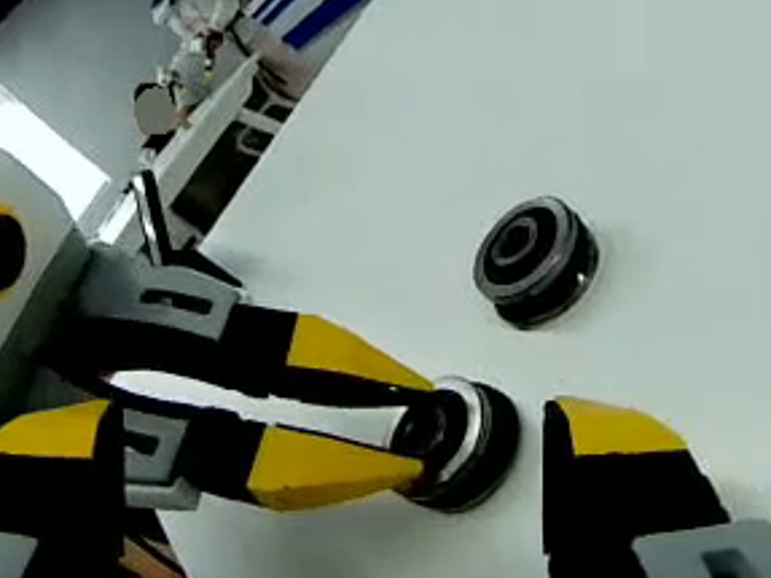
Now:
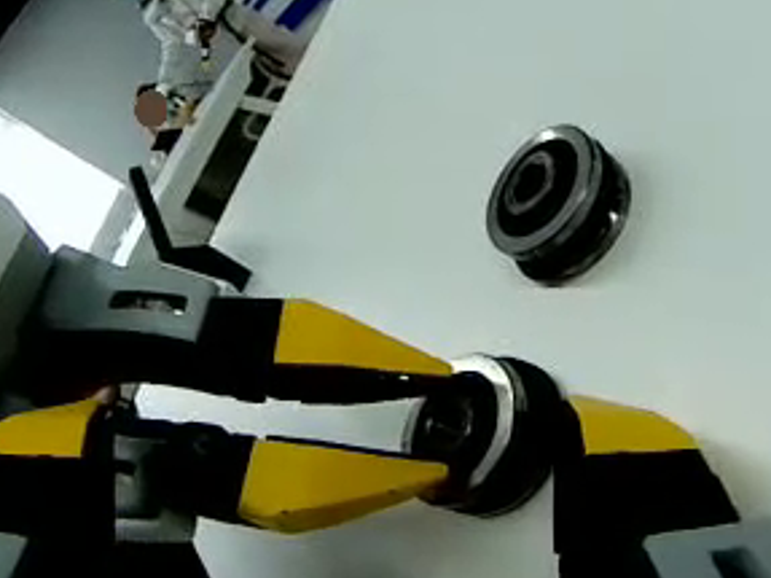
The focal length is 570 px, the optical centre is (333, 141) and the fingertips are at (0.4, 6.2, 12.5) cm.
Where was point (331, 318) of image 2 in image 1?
[337, 333]
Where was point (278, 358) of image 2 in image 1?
[289, 361]
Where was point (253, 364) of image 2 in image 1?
[267, 364]
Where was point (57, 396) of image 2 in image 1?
[86, 376]
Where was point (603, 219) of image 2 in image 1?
[572, 278]
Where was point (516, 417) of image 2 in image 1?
[482, 431]
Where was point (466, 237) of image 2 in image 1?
[450, 280]
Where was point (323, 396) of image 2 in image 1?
[321, 398]
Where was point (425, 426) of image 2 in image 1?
[405, 429]
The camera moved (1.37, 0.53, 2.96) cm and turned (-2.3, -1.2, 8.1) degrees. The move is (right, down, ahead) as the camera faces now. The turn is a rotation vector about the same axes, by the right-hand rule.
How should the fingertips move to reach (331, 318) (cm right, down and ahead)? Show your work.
In image 1: (337, 333)
Lens distortion: small
Corrected for the turn = (337, 333) rotated by (2.3, 1.2, -8.1) degrees = (374, 305)
Parallax in x = 374 - 331 = 43 px
Pixels from centre = 374 - 333 = 41 px
Depth = (focal length * move right - pixels from centre * move ahead) / parallax = (570 * 1.37 - 41 * 2.96) / 43 = (780.9 - 121.36) / 43 = 659.54 / 43 = 15.3 cm
Right of the camera: about 0.0 cm
Down from the camera: about 4.9 cm
Offset = (right, down, depth) - fingertips = (0.0, 4.9, 15.3) - (0.4, 6.2, 12.5) = (-0.4, -1.3, 2.8) cm
Is that point where the fingertips would close? no
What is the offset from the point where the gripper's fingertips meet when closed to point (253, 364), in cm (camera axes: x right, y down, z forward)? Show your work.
In image 1: (267, 364)
Lens distortion: small
Corrected for the turn = (267, 364) rotated by (2.3, 1.2, -8.1) degrees = (310, 344)
Parallax in x = 310 - 253 = 57 px
Pixels from centre = 310 - 333 = -23 px
Depth = (focal length * move right - pixels from centre * move ahead) / parallax = (570 * 1.37 - (-23) * 2.96) / 57 = (780.9 - (-68.08)) / 57 = 848.98 / 57 = 14.9 cm
Right of the camera: about -2.2 cm
Down from the camera: about 6.2 cm
Offset = (right, down, depth) - fingertips = (-2.2, 6.2, 14.9) - (0.4, 6.2, 12.5) = (-2.6, 0.0, 2.4) cm
Is that point where the fingertips would close? no
